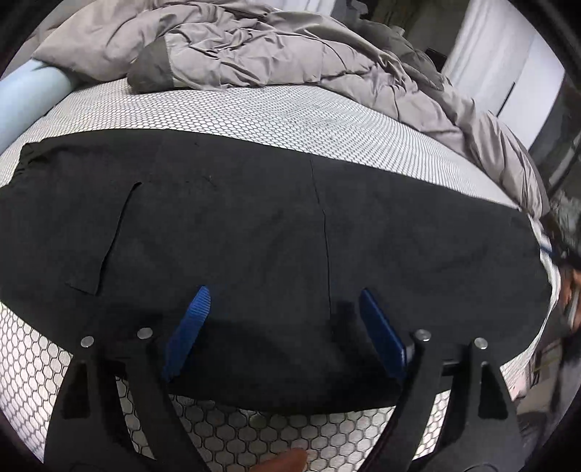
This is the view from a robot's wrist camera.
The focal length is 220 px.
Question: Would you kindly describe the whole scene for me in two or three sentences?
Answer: A large piece of dark fabric is spread across a pale, textured surface that looks like a mattress. Behind it lies a bunched-up grey-beige cover, with white curtains visible towards the upper right. Dark gripper fingers with blue parts reach in from the bottom of the view.

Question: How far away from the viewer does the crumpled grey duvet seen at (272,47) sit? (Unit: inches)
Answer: 18.4 inches

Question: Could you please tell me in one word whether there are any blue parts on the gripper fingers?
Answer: Yes

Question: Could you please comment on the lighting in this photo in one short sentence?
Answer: The scene is lit well enough to see the fabric's folds and the texture of the pale surface.

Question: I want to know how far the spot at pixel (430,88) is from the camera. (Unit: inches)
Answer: 20.1 inches

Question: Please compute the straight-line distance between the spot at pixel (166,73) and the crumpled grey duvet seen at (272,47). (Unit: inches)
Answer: 11.7 inches

